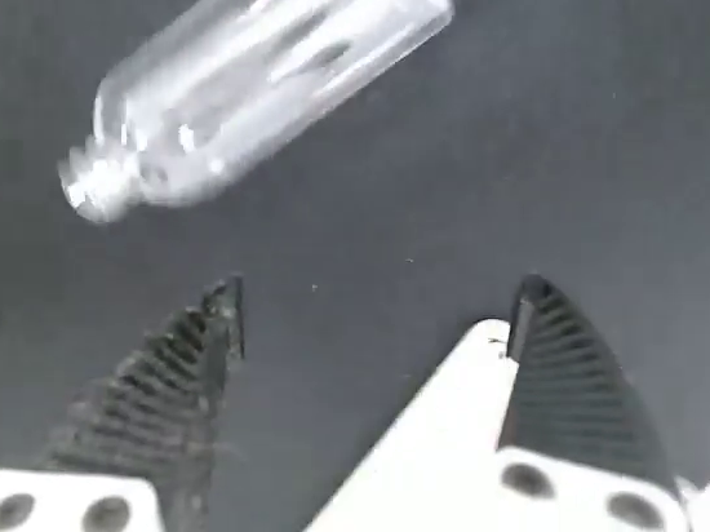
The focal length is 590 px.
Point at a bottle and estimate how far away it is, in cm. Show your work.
Position in the image: (239, 38)
Edges: (198, 3), (295, 135)
Size in pixels = √((295 − 198)² + (135 − 3)²) = 164 px
Actual size ≈ 4.8 cm
Depth = focal length × actual size ÷ size in pixels = 590 × 4.8 ÷ 164 = 17.3 cm
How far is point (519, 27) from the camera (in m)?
0.182
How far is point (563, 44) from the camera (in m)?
0.186
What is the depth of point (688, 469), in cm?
29.4
